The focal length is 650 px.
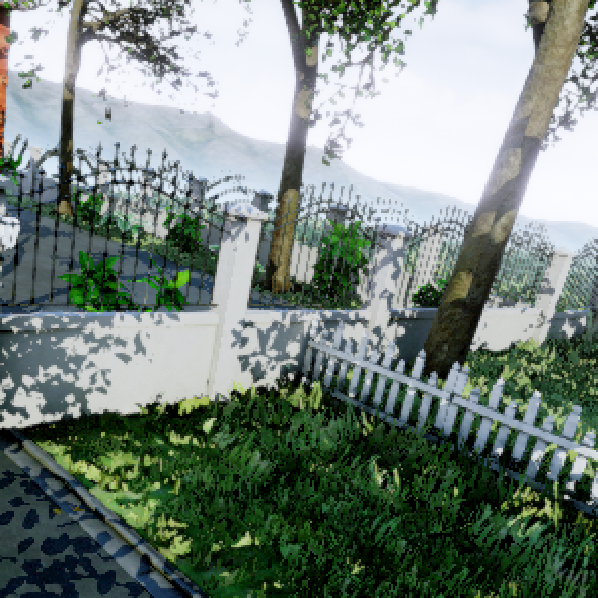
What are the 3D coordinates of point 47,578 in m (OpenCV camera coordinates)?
(-1.81, 2.02, 4.26)

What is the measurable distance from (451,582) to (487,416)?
295 cm

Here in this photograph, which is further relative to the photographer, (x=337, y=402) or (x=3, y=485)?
(x=337, y=402)

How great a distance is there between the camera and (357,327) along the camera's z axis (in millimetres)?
10652

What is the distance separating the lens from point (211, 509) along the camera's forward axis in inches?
225

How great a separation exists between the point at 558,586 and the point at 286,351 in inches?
197

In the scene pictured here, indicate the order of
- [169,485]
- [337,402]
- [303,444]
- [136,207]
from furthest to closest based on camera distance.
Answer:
[136,207], [337,402], [303,444], [169,485]

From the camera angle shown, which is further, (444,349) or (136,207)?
(136,207)

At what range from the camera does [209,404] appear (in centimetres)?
813

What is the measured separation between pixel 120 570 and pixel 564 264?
13.4m

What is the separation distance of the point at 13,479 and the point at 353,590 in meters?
3.19

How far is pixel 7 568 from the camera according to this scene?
4.26 m

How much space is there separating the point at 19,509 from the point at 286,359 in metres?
5.06

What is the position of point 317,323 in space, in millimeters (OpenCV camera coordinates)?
(228, 424, 9578)

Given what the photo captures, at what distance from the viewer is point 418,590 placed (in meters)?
5.00

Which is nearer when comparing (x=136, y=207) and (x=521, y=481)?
(x=521, y=481)

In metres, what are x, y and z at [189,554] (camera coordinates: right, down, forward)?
(-0.89, 2.10, 4.98)

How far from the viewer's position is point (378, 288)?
10.7 metres

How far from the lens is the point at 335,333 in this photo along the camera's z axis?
9.35 metres

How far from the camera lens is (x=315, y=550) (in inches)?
207

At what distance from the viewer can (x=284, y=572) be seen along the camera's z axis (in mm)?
5062

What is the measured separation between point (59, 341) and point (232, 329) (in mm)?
2373

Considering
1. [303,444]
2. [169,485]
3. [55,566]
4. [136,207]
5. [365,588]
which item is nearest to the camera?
[55,566]
